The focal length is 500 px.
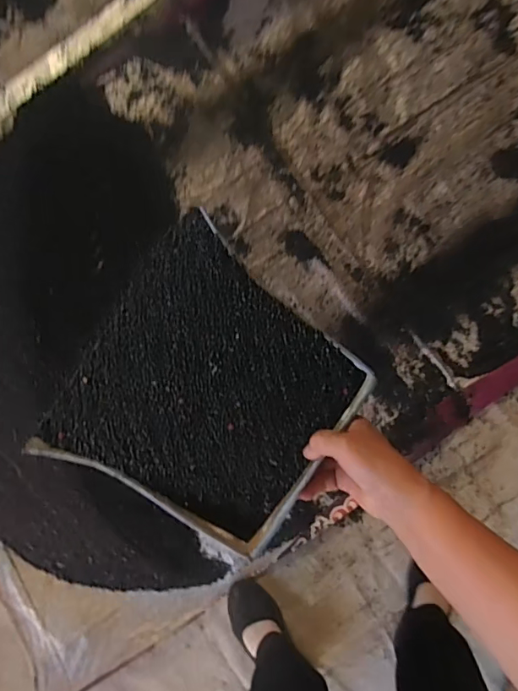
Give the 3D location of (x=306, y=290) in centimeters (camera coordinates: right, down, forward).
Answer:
(9.3, -10.9, 97.3)

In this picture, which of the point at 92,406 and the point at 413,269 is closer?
the point at 92,406

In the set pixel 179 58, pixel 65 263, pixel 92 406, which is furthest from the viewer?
pixel 179 58

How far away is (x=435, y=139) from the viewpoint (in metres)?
0.95

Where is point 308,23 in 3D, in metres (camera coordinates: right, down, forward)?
(0.099, -0.642, 0.979)

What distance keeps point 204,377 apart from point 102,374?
0.316 feet

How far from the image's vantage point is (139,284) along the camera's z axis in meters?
0.47

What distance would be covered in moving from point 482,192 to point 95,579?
3.465ft

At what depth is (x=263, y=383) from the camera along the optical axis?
455 millimetres

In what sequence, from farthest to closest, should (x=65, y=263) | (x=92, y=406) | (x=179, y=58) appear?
(x=179, y=58), (x=65, y=263), (x=92, y=406)

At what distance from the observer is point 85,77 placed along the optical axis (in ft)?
3.36

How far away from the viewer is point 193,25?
100.4cm

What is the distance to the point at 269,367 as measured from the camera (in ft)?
1.49

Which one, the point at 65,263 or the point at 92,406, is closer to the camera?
the point at 92,406

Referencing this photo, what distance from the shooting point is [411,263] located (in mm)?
956

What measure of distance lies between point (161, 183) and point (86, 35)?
0.36m

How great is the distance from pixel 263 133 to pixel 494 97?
0.45m

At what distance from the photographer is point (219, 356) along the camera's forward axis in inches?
17.63

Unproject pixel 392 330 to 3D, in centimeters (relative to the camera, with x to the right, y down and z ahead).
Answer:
(25.7, -2.9, 95.4)

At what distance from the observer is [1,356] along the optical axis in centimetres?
94.2

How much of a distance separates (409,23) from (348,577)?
42.45 inches

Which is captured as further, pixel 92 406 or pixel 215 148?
pixel 215 148

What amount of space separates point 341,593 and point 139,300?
29.42 inches
